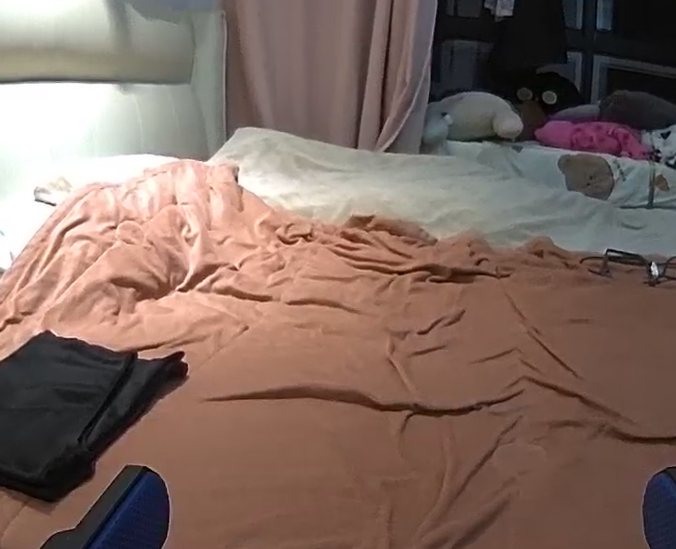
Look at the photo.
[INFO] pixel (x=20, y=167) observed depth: 1.012 meters
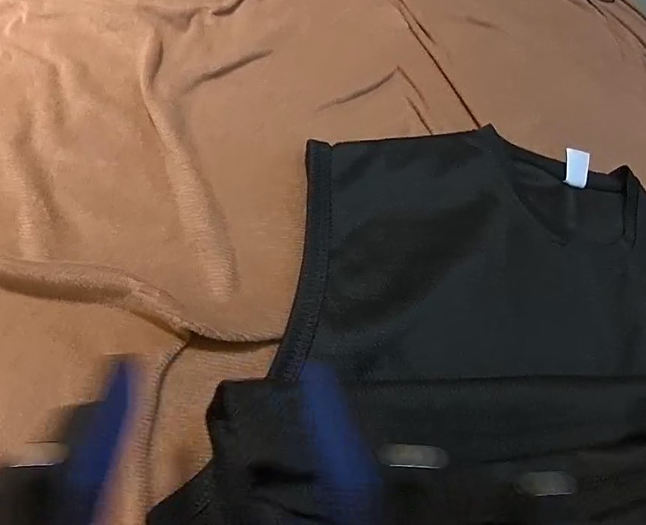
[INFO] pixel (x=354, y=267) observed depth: 0.217 meters
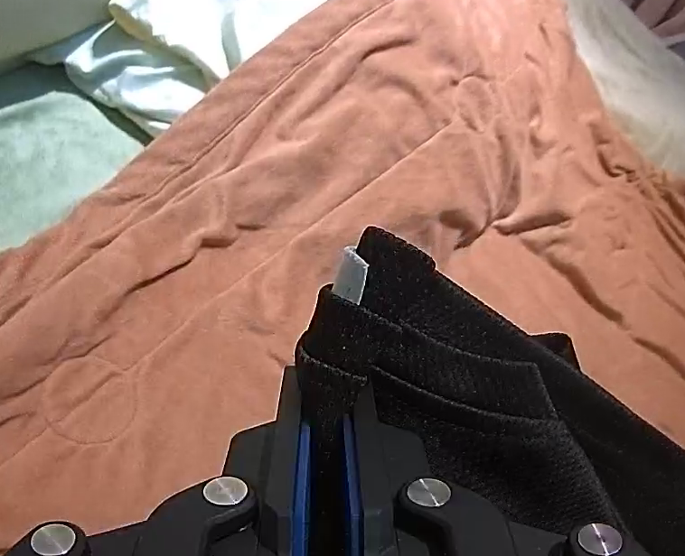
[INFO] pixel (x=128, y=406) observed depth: 0.272 meters
